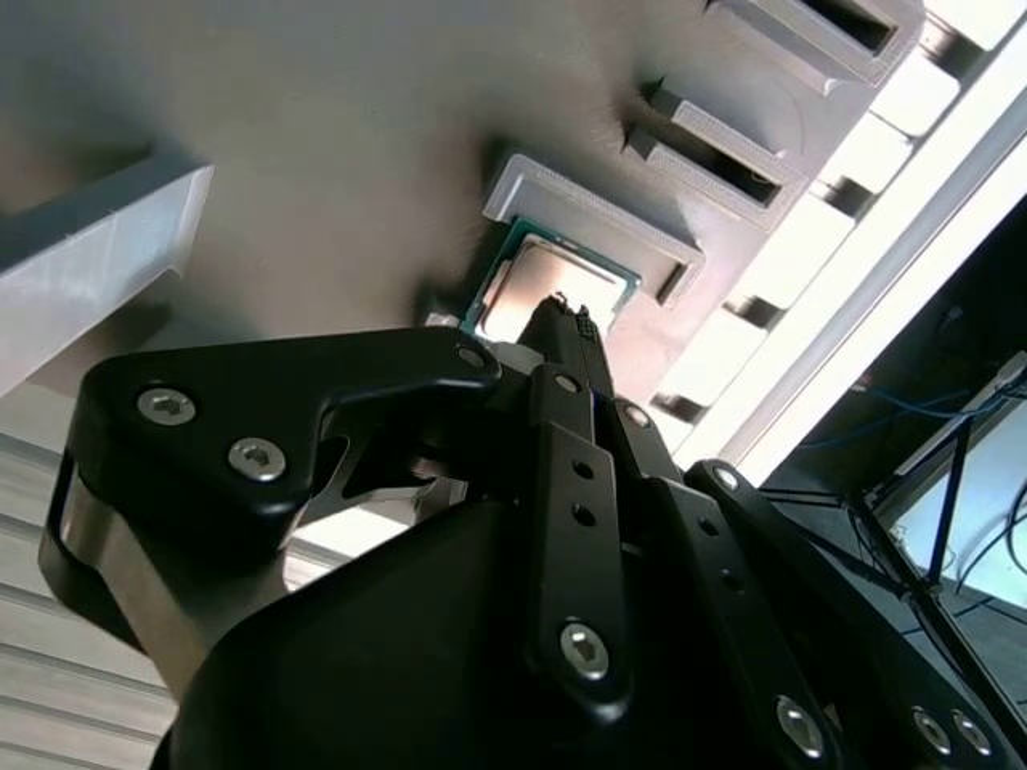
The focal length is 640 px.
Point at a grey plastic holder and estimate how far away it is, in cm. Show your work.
Position in the image: (530, 191)
Edge pixels: (495, 181), (692, 280)
Span in pixels = √((692 − 495)² + (280 − 181)²) = 220 px
Actual span ≈ 5.7 cm
Depth = focal length × actual span ÷ span in pixels = 640 × 5.7 ÷ 220 = 16.6 cm
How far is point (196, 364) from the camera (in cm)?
8.4
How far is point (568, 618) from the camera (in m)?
0.067
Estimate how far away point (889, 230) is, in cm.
18.1
